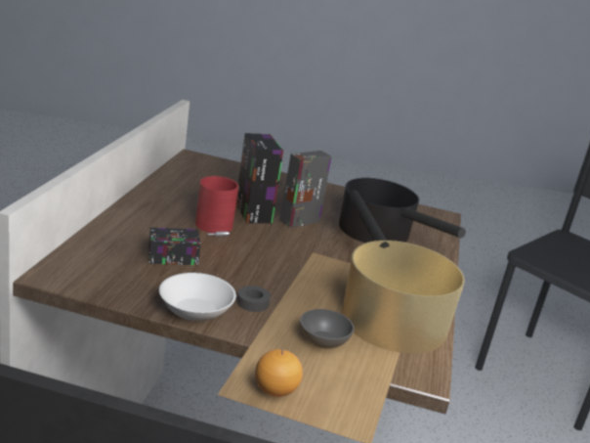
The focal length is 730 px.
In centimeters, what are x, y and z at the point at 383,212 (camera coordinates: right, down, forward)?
(19.1, -1.9, 157.9)

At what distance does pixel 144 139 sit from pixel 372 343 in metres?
0.759

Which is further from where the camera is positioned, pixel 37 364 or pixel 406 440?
pixel 406 440

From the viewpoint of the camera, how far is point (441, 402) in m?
1.148

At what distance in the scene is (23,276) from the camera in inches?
50.19

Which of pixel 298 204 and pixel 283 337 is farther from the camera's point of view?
pixel 298 204

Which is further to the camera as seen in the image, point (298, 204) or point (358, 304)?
point (298, 204)

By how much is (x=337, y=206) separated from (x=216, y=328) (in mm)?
640

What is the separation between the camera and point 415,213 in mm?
1555

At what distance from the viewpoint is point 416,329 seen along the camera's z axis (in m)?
1.222

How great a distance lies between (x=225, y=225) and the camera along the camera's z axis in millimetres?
1544

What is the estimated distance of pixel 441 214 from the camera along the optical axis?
1.840 meters

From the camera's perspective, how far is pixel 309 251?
1535 mm

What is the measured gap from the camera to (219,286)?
1.293m

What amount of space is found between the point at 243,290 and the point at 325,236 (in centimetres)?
35.9

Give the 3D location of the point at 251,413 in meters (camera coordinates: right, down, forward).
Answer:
(-0.130, 0.575, 2.192)

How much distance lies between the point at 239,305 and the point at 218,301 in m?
0.040
